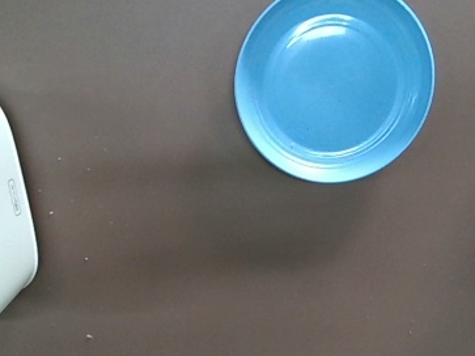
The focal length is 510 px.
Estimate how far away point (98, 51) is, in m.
0.51
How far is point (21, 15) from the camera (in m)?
0.50
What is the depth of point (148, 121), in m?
0.53
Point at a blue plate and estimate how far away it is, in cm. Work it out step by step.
Location: (335, 59)
Endpoints: (234, 79), (433, 79)
Span in pixels = 433 - 234 = 199 px
Actual span ≈ 19.7 cm
Depth = focal length * actual span / span in pixels = 510 * 19.7 / 199 = 50.5 cm
